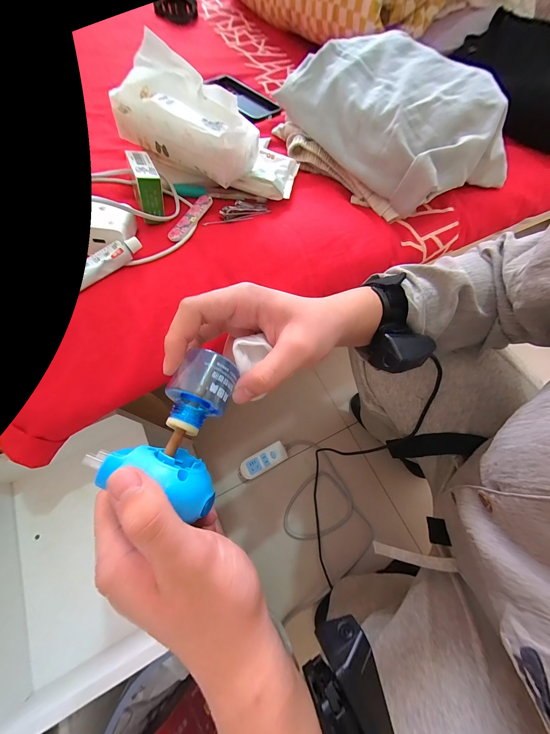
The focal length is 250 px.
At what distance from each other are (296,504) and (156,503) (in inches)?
23.91

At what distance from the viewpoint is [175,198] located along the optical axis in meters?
0.34

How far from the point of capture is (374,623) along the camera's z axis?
1.167ft

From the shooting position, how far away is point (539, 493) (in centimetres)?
17.1

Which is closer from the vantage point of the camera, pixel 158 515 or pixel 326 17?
pixel 158 515

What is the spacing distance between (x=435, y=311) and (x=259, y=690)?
1.023ft

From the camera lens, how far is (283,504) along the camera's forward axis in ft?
3.36

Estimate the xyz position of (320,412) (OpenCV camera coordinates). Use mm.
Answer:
(135, 134, 751)

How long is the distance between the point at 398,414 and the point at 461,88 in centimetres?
46.1

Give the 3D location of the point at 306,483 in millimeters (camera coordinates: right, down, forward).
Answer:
(83, 312, 676)

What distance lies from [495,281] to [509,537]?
241 millimetres

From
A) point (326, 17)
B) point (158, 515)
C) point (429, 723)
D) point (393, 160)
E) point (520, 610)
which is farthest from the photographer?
point (326, 17)

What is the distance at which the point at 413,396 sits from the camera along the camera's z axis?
0.37 m

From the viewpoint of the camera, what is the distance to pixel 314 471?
68.5 cm

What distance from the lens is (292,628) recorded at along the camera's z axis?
1.934ft

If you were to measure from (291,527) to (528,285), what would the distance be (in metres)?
0.65

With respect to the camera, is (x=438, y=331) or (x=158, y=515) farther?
(x=438, y=331)

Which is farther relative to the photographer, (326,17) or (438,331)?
(326,17)

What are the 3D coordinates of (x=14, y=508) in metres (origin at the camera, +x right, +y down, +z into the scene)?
(-0.359, 0.194, 0.348)

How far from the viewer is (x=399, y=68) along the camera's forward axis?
1.191 ft

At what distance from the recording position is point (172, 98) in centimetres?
28.9

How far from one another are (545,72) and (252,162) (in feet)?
2.50

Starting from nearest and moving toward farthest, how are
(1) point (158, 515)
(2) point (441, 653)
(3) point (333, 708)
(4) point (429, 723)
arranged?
(1) point (158, 515), (3) point (333, 708), (4) point (429, 723), (2) point (441, 653)
